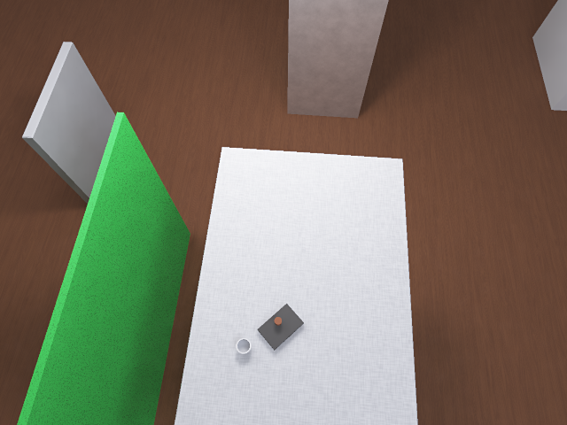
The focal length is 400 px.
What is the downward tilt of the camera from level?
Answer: 65 deg
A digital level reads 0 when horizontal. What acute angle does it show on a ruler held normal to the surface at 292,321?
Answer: 90 deg
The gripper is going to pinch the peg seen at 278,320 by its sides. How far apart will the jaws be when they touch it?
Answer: 2 cm
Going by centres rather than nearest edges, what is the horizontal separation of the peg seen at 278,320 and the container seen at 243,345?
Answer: 11 cm
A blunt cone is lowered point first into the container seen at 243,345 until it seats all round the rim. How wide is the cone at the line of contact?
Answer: 3 cm
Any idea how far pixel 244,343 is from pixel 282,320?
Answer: 11 cm
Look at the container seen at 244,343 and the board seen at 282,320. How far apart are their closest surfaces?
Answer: 3 cm
